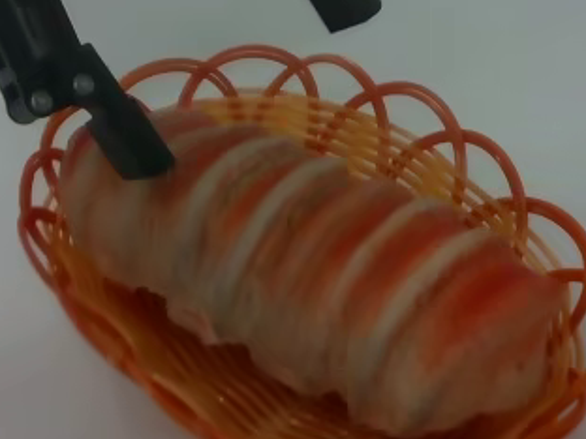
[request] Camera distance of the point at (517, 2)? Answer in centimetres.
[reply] 46.6 centimetres
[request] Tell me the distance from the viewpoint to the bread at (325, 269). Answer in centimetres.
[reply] 26.1 centimetres
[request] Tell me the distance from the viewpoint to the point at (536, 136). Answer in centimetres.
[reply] 39.8 centimetres
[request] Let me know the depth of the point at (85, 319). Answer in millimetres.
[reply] 289 millimetres
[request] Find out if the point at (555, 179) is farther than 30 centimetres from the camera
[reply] Yes
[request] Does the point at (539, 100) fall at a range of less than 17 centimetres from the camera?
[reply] No
